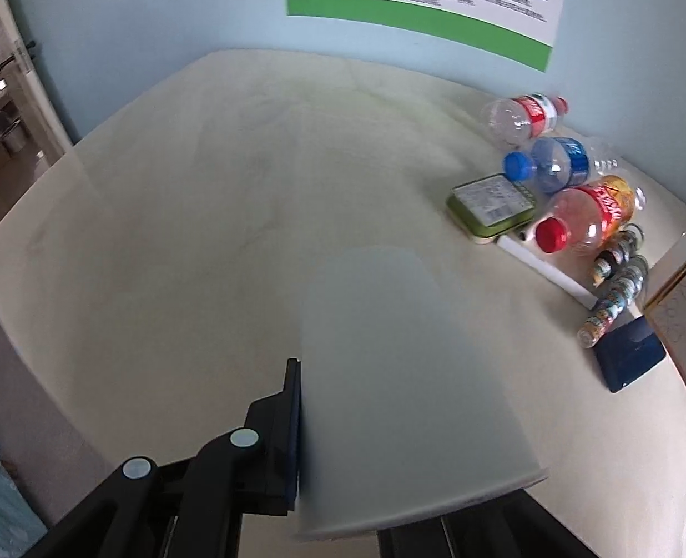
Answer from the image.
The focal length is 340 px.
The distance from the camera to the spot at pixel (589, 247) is 28.0 cm.
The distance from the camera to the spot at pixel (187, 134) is 43.2 cm.
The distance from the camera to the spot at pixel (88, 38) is 71.2 cm.
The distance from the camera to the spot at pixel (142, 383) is 23.2 cm.
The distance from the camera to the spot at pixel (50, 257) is 30.1 cm.
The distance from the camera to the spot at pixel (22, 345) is 23.6 cm.
